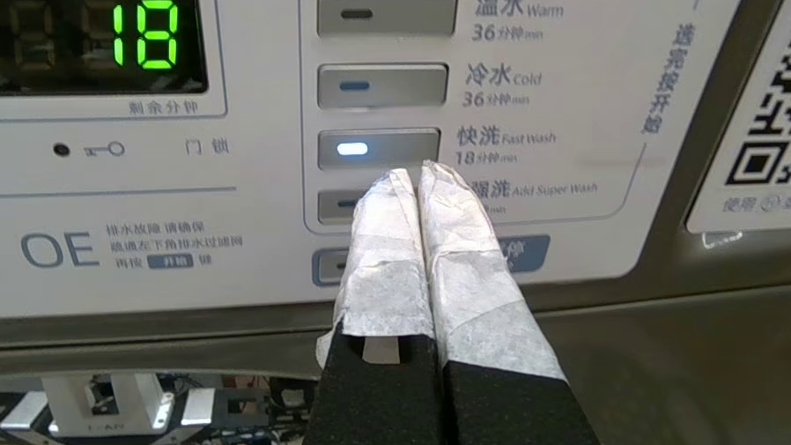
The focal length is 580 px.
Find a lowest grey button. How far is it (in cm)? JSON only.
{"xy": [403, 12], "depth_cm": 12.3}
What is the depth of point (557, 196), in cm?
16.0
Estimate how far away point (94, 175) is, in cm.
13.5
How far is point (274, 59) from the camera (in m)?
0.12
